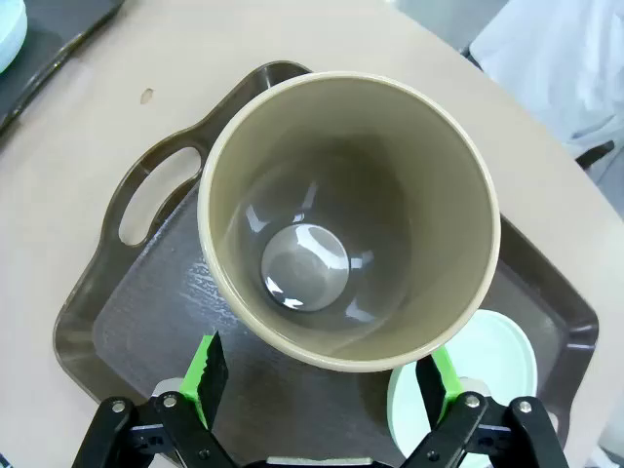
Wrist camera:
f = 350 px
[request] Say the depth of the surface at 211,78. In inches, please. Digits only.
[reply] 10.7
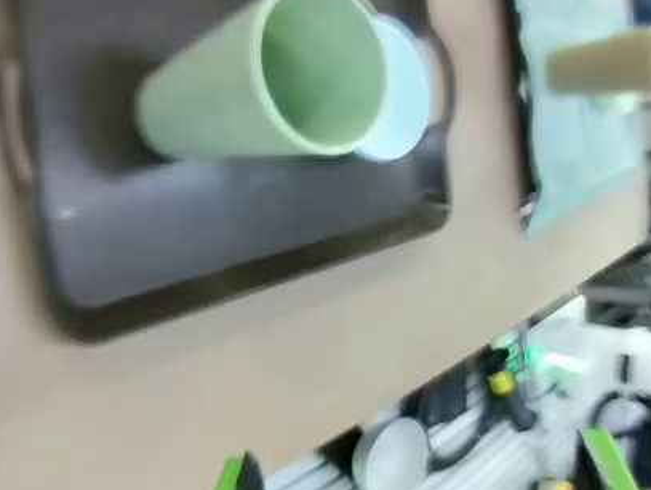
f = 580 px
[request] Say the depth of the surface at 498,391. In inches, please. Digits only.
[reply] 35.3
